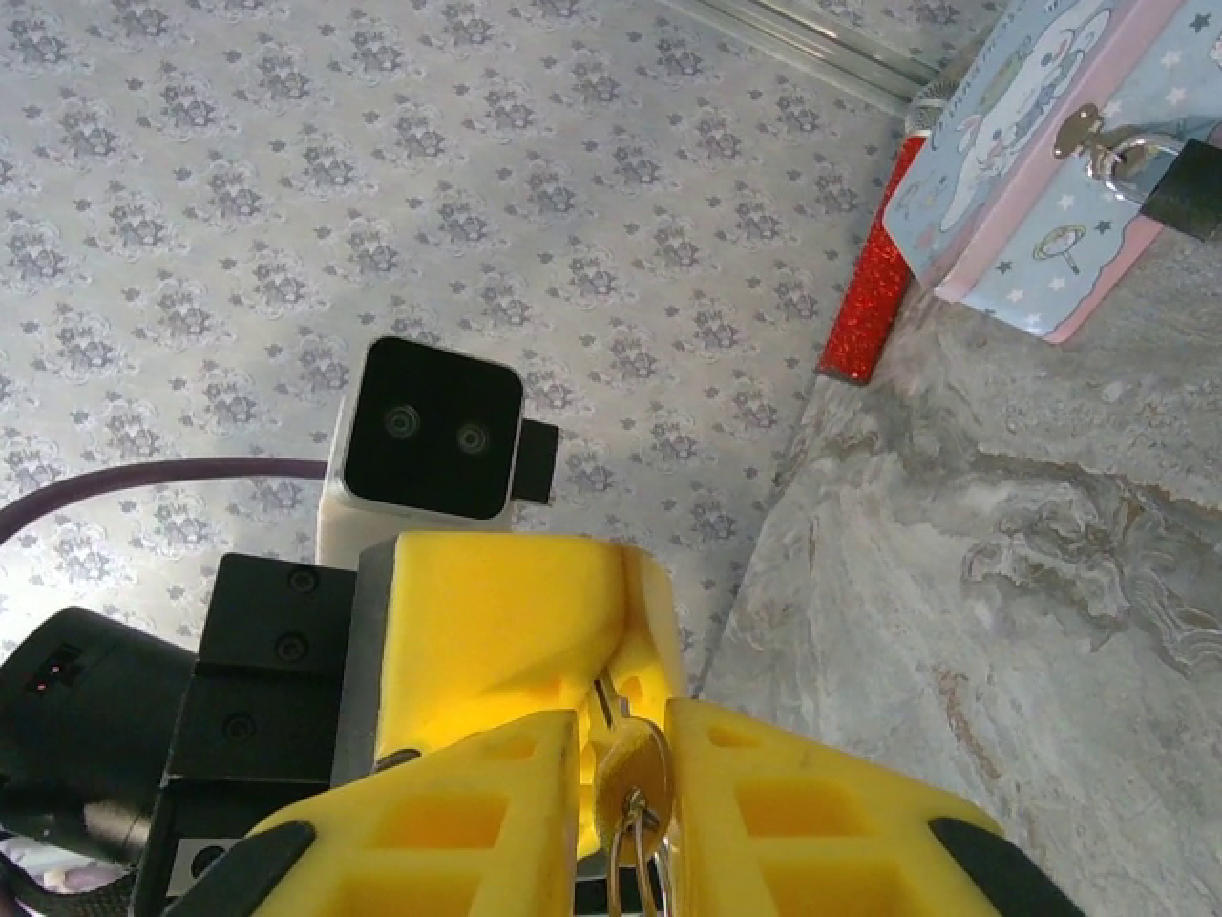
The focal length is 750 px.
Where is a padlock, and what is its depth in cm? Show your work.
Location: (1186, 199)
Edge pixels: (1157, 221), (1170, 138)
Span in the image = sqrt((1170 - 1157)^2 + (221 - 138)^2) = 84 px
Actual span: about 3.3 cm
Depth = focal length * actual span / span in the image = 750 * 3.3 / 84 = 29.5 cm
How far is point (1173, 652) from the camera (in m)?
0.255
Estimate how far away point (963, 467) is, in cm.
41.5
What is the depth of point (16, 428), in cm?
64.7
